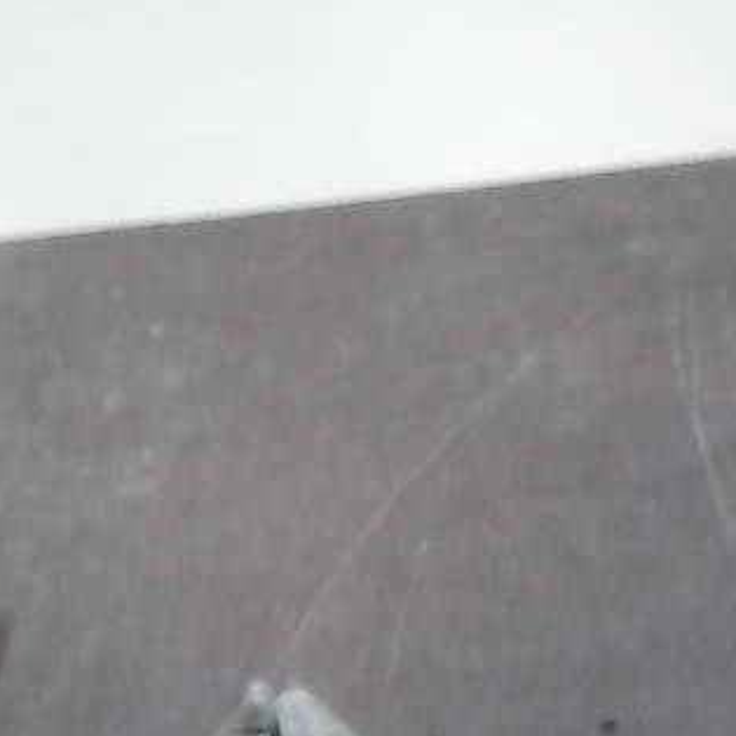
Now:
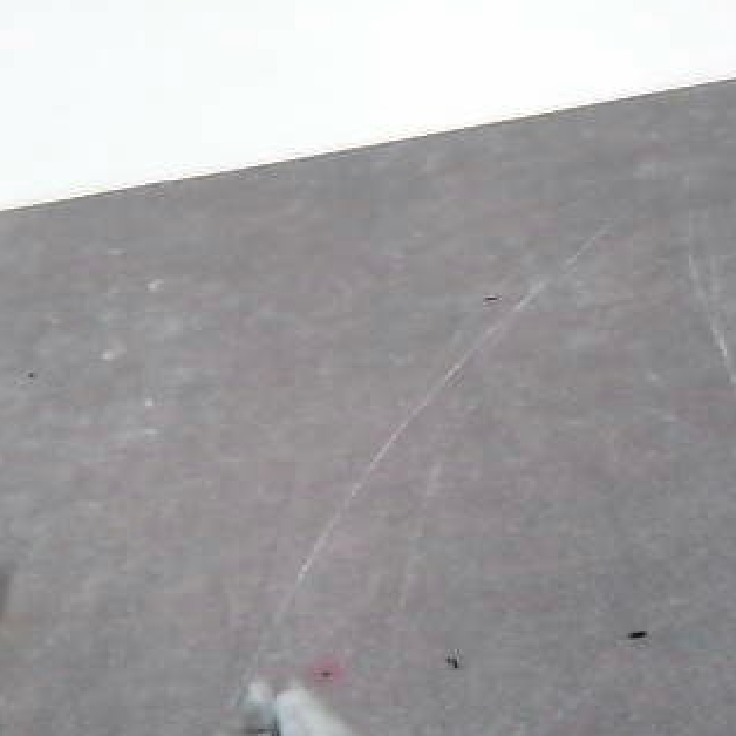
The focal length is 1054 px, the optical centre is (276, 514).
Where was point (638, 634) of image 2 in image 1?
[609, 726]
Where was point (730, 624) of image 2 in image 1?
[695, 722]
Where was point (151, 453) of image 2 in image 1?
[149, 508]
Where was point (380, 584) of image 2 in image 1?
[368, 659]
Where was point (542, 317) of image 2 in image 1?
[531, 394]
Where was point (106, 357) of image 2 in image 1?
[108, 404]
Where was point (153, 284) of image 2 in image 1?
[155, 330]
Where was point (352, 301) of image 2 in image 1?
[349, 362]
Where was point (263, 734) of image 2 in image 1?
on the gripper
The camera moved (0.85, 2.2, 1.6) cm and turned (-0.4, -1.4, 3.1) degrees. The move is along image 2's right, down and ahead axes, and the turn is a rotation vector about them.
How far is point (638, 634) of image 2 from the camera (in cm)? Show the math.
Same point in image 1: (609, 726)
Lens distortion: small
With the camera's turn undone = (609, 726) rotated by (0.4, 1.4, -3.1) degrees = (648, 701)
Disparity in y = 701 - 634 = 67 px
Pixels from centre = 701 - 514 = 187 px
Depth = (focal length * move down - pixels from centre * move ahead) / disparity = (1054 * 2.2 - 187 * 1.6) / 67 = (2318.8 - 299.2) / 67 = 2019.6 / 67 = 30.1 cm
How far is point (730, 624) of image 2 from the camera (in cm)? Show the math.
Same point in image 1: (695, 722)
Lens distortion: small
With the camera's turn undone = (695, 722) rotated by (0.4, 1.4, -3.1) degrees = (735, 693)
Disparity in y = 693 - 624 = 69 px
Pixels from centre = 693 - 514 = 179 px
Depth = (focal length * move down - pixels from centre * move ahead) / disparity = (1054 * 2.2 - 179 * 1.6) / 69 = (2318.8 - 286.4) / 69 = 2032.4 / 69 = 29.5 cm
